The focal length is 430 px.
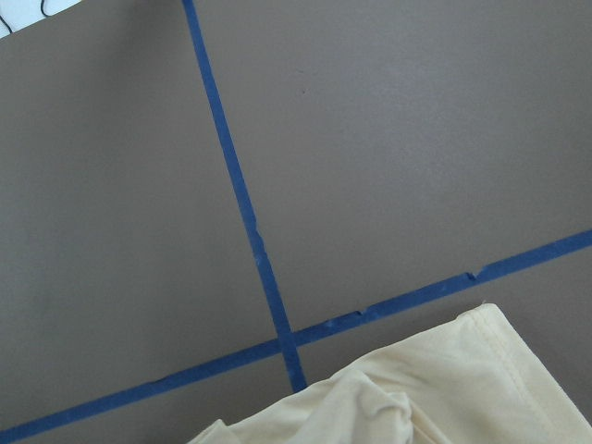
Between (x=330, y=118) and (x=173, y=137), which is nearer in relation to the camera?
(x=330, y=118)

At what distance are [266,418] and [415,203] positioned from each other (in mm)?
173

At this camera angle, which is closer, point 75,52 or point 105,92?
point 105,92

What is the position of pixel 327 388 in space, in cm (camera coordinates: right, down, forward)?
(1.9, 10.3, 26.2)

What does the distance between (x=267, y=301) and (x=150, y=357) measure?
94mm

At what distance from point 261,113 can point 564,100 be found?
227mm

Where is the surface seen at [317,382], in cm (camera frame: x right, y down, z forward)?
(1.3, 10.1, 26.6)

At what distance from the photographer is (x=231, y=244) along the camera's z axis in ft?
1.06

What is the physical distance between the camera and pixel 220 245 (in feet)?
1.06

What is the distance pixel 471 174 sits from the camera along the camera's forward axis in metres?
0.30

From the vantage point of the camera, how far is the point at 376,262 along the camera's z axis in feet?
0.97

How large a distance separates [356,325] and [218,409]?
0.352 feet

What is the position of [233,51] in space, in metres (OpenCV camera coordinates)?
(-0.057, -0.153, 0.386)

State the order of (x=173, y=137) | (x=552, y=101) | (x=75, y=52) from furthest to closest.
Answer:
(x=75, y=52) > (x=173, y=137) > (x=552, y=101)

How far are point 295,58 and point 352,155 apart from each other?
109mm

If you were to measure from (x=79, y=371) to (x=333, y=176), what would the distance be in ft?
0.78

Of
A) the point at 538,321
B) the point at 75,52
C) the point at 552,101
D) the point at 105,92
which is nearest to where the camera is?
the point at 538,321

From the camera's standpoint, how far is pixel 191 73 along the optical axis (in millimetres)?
387

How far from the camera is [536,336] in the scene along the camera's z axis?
0.26m

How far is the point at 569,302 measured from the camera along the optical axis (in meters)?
0.26

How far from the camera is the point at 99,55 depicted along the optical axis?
0.42m

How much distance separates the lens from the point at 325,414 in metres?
0.25

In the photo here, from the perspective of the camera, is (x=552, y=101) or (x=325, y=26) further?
(x=325, y=26)
